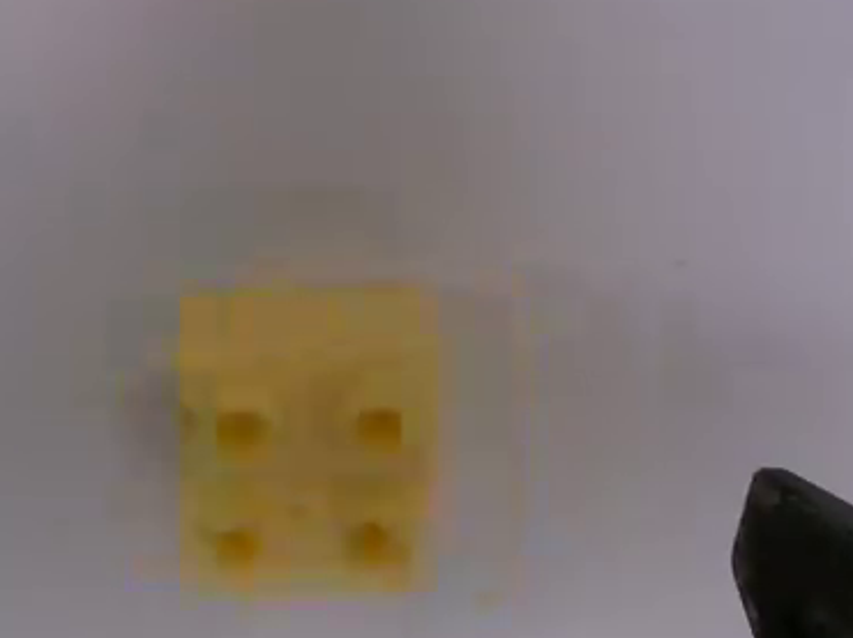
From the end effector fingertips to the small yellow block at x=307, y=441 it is 11 millimeters.
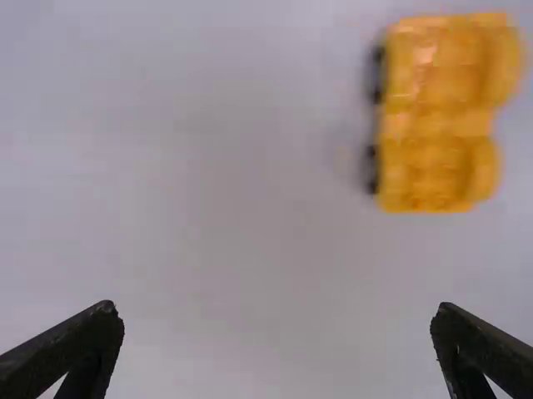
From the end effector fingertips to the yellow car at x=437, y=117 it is 117 millimeters.
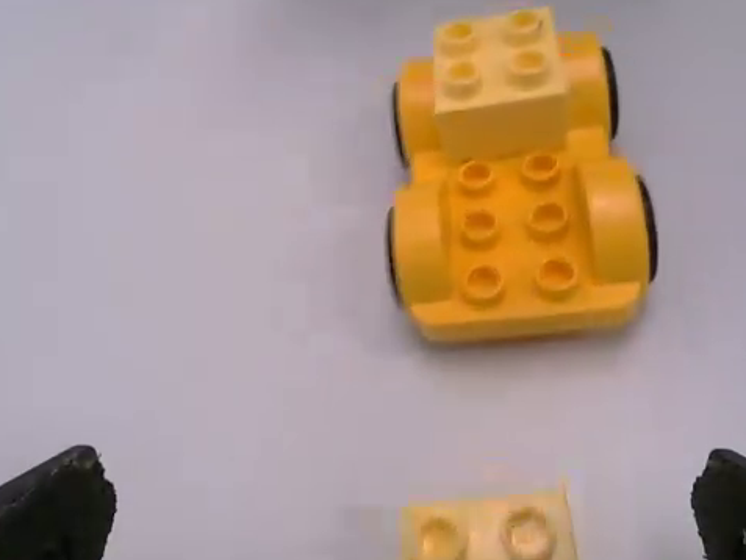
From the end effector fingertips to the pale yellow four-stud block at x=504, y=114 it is 92 millimeters.
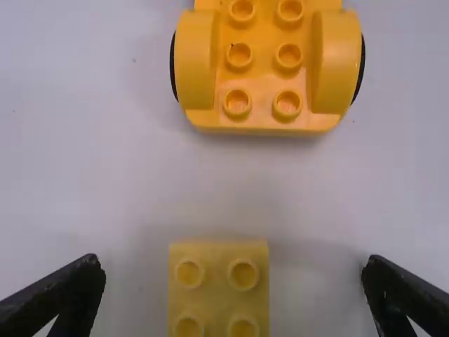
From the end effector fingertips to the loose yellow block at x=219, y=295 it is 13 millimeters.
